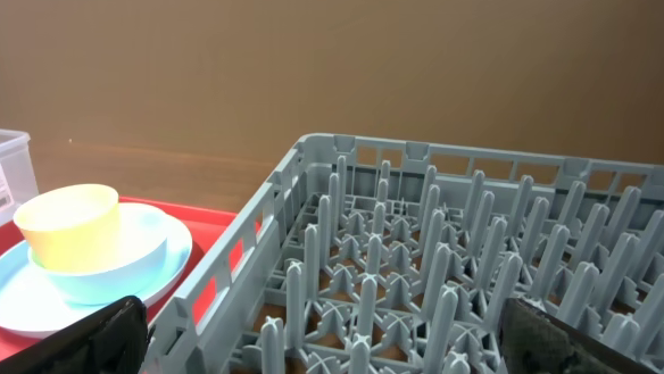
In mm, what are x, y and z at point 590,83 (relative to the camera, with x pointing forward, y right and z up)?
(528, 369, 148)

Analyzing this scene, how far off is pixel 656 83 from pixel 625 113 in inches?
1.93

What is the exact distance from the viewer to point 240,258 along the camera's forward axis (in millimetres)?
302

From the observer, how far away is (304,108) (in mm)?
610

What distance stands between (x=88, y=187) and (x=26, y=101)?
0.533m

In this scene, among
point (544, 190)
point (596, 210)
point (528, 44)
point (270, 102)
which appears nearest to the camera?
point (596, 210)

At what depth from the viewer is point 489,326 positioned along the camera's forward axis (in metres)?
0.312

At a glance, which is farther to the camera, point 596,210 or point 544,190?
point 544,190

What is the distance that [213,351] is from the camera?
0.247 m

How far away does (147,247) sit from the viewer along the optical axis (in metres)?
0.361

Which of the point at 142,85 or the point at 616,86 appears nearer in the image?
the point at 616,86

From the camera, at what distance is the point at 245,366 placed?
276mm

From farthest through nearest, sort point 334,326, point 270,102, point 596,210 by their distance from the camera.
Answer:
point 270,102
point 596,210
point 334,326

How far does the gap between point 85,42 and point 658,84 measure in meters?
0.895

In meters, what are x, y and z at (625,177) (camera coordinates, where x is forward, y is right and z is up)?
(0.447, 0.352, 0.011)

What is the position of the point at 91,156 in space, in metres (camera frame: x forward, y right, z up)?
(0.652, -0.436, 0.056)

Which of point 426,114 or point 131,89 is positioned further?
point 131,89

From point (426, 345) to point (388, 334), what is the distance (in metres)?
0.035

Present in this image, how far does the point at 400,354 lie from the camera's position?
0.293m

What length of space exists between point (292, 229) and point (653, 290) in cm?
32.5

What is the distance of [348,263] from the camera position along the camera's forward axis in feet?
1.273

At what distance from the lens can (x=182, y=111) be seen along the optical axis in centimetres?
64.7

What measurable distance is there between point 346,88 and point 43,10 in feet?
1.762
